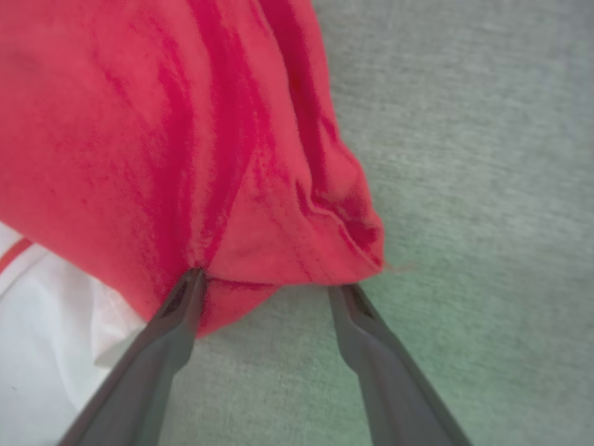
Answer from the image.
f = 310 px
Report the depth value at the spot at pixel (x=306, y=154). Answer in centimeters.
Roughly 8.8 cm.

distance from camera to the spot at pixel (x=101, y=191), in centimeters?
Roughly 9.0 cm from the viewpoint.

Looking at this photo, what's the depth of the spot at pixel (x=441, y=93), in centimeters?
Looks like 8.9 cm.

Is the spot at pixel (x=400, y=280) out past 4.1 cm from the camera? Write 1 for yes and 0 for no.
1

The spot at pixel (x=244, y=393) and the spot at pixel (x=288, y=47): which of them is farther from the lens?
Farther: the spot at pixel (x=244, y=393)

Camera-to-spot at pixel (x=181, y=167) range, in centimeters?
9.2 cm or so.

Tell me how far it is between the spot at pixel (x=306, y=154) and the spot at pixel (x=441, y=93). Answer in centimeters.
Straight line: 4.1 cm.

